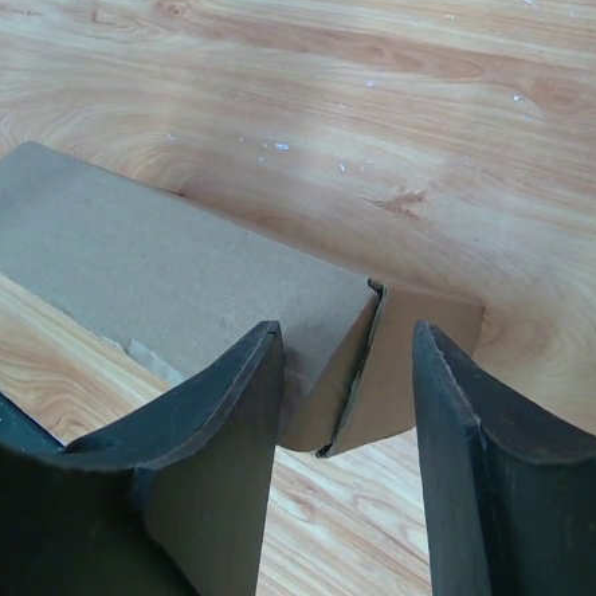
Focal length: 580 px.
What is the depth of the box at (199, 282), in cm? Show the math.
Actual span ≈ 5.2 cm
Edges: (165, 379), (223, 217)
Apparent span = √((223 - 165)² + (379 - 217)²) = 172 px
Distance from the camera = focal length · actual span / apparent span = 580 · 5.2 / 172 = 17.5 cm
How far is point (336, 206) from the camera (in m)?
0.268
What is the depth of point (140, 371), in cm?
32.2
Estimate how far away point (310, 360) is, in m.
0.145
